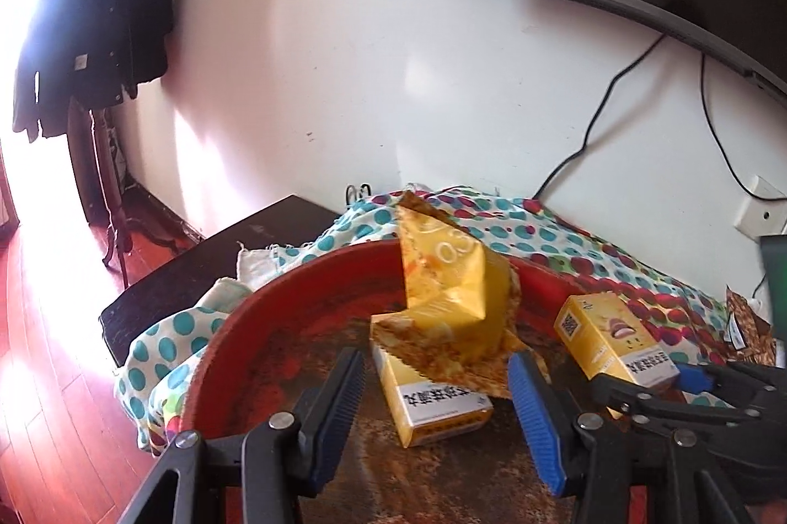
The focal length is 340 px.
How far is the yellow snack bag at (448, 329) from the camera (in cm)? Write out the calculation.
Real size ≈ 8.1 cm
Endpoints: (435, 381), (472, 236)
Size in the image = √((472 − 435)² + (381 − 236)²) = 150 px
Distance = focal length × real size ÷ size in the image = 340 × 8.1 ÷ 150 = 18.4 cm
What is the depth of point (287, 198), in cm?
67.0
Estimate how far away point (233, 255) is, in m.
0.49
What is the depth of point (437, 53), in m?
0.43
